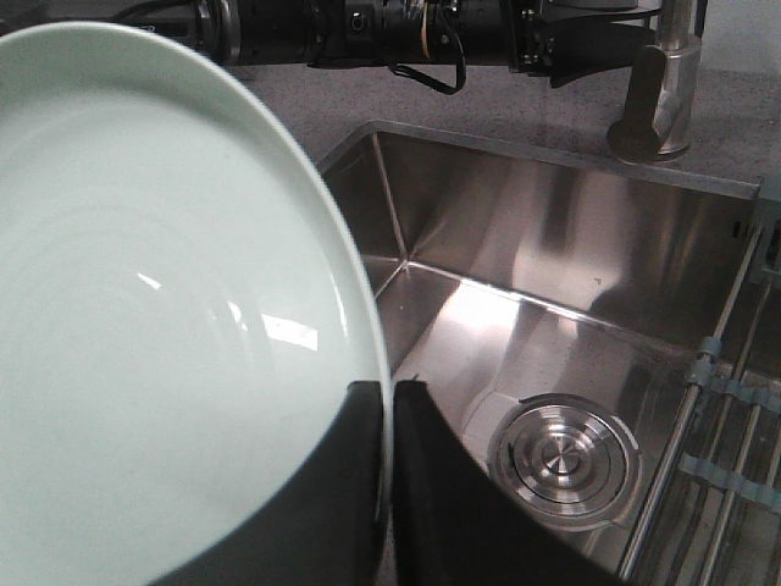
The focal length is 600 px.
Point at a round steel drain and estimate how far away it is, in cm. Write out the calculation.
Pixel: (565, 457)
Opposite edges: (516, 411), (621, 511)
Apparent span = sqrt((621 - 516)**2 + (511 - 411)**2) = 145 px
Actual span ~ 12.7 cm
Depth = focal length * actual span / apparent span = 600 * 12.7 / 145 = 52.6 cm
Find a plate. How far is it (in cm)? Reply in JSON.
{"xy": [190, 326], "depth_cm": 15.6}
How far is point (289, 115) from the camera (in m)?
0.711
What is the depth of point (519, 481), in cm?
55.9
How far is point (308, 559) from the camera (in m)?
0.061
